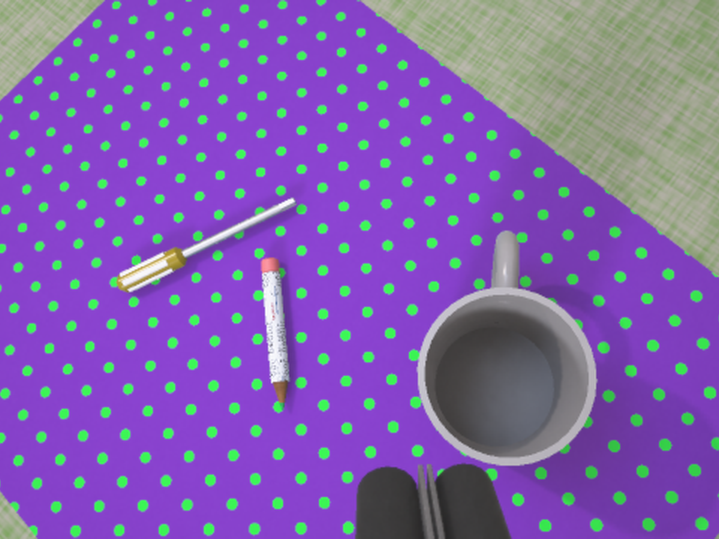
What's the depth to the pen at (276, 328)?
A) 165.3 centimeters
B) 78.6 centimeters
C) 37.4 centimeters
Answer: C)
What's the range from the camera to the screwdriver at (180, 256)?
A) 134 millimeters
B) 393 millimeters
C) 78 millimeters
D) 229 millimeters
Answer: B)
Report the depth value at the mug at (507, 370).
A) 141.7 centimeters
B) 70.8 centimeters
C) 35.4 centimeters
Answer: C)
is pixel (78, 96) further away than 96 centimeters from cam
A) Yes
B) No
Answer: B)
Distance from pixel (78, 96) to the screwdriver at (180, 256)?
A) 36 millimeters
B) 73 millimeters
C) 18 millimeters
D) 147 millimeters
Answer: D)
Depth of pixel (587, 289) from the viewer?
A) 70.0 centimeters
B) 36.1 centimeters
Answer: B)
